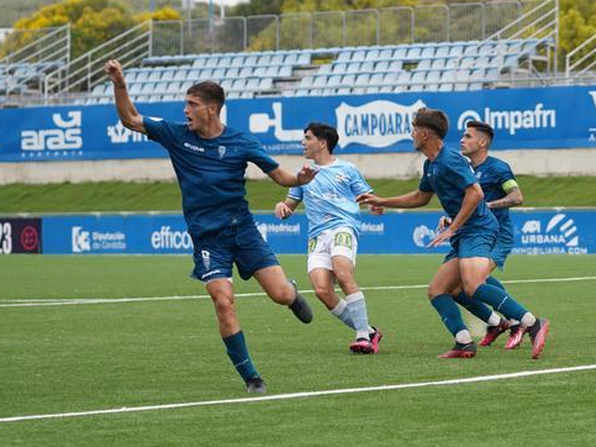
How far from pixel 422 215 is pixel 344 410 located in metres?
27.8

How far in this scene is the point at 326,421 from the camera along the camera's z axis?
29.6 feet

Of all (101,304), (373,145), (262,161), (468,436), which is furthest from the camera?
(373,145)

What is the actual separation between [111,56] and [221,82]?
25.9 feet

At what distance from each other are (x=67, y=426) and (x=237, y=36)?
4662 cm

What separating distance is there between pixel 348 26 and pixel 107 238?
14743mm

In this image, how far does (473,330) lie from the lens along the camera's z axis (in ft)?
47.1

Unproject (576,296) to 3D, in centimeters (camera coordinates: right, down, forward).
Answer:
(378, 99, 2058)

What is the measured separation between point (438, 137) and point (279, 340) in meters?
3.20

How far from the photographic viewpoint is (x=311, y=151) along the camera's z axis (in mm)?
14407

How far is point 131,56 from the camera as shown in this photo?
2278 inches

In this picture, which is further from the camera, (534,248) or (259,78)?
(259,78)

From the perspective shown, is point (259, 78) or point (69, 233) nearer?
point (69, 233)

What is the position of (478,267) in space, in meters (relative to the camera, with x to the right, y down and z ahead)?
(1.53, 0.37, 12.96)

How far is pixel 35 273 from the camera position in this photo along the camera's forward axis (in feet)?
99.6

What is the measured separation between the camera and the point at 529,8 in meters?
49.5

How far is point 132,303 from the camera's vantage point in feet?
69.1

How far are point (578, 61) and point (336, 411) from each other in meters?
40.5

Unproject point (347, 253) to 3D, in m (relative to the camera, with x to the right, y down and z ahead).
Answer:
(0.47, 0.29, 14.53)

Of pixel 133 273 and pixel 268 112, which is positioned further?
pixel 268 112

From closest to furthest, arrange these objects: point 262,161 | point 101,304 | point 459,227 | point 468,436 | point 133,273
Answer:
point 468,436 → point 262,161 → point 459,227 → point 101,304 → point 133,273

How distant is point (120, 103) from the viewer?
10338 millimetres

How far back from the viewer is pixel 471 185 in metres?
12.7
